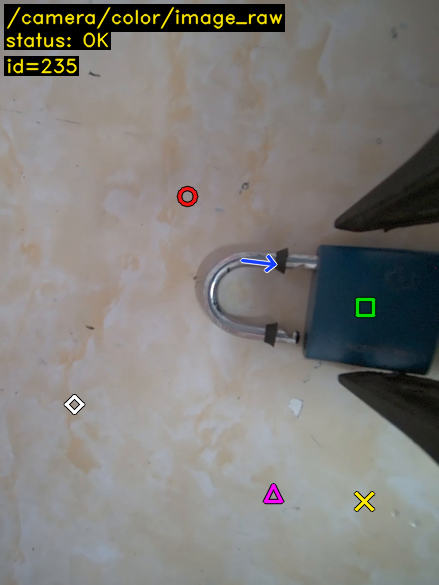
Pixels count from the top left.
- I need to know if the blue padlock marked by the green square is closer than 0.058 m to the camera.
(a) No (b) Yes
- a
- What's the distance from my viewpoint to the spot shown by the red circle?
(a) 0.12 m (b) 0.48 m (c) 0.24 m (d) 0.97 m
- a
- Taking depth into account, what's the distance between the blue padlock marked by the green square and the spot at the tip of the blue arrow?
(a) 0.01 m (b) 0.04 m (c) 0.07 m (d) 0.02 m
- b
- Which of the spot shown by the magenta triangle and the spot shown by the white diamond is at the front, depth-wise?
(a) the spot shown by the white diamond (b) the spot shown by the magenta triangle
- b
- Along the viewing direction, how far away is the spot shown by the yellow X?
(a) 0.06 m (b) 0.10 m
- b
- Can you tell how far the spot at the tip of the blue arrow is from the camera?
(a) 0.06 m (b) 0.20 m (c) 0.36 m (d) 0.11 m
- d
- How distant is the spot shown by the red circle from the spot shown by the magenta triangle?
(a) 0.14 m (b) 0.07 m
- a
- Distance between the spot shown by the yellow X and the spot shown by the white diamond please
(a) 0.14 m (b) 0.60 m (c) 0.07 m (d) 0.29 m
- a
